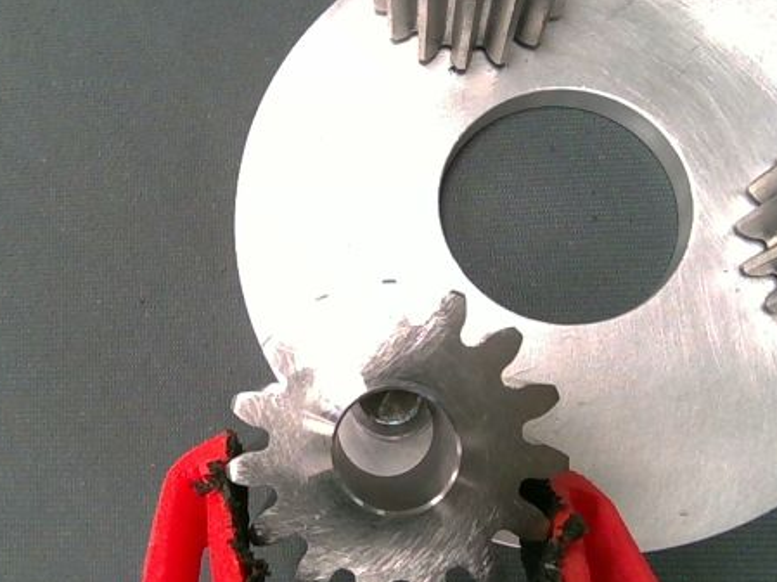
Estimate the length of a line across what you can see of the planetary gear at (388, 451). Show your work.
Actual span ≈ 3.7 cm
Edges: (273, 541), (518, 351)
Apparent span = √((518 − 273)² + (541 − 351)²) = 310 px
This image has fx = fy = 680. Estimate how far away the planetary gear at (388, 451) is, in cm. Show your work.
Distance from the camera = focal length × actual span ÷ apparent span = 680 × 3.7 ÷ 310 = 8.1 cm
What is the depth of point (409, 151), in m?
0.143
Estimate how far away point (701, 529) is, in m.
0.124
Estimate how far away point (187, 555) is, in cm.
7.7
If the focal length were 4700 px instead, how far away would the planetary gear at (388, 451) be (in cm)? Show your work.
Distance from the camera = focal length × actual span ÷ apparent span = 4700 × 3.7 ÷ 310 = 56.1 cm
